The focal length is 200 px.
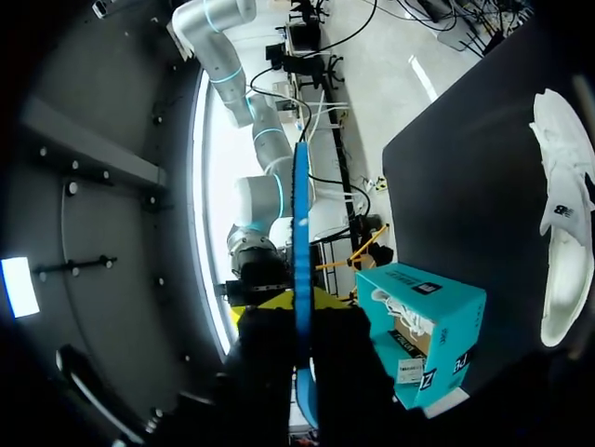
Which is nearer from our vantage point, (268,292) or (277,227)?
(268,292)

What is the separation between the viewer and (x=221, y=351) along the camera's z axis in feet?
8.924

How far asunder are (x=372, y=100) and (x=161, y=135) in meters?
3.504

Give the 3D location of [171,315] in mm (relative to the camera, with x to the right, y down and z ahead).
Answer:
(-2259, 1664, 2532)

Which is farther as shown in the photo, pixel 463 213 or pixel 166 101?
pixel 166 101

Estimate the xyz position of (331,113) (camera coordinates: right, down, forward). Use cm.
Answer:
(54.1, -194.7, 321.5)

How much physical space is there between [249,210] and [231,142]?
3270mm

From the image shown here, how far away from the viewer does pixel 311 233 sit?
123.49 inches

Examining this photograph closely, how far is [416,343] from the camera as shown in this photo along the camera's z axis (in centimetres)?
46.3

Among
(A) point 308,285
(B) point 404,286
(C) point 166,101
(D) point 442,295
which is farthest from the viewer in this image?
(C) point 166,101

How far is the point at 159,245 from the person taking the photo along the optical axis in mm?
2699

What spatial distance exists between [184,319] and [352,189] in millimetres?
3787

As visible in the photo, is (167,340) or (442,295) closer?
(442,295)

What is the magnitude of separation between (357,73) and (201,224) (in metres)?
3.148

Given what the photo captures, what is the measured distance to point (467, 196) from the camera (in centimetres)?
28.6

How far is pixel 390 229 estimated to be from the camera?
6.772 feet

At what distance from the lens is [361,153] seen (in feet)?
8.280

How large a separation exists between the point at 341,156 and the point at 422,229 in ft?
9.905

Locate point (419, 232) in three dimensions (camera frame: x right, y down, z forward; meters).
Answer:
(0.329, 0.037, 0.477)

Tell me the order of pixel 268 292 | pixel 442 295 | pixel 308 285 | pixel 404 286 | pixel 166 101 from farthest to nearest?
pixel 166 101, pixel 404 286, pixel 442 295, pixel 268 292, pixel 308 285

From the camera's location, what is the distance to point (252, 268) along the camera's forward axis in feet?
0.842

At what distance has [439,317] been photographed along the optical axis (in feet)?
0.742

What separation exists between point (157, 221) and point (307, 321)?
11.931 feet
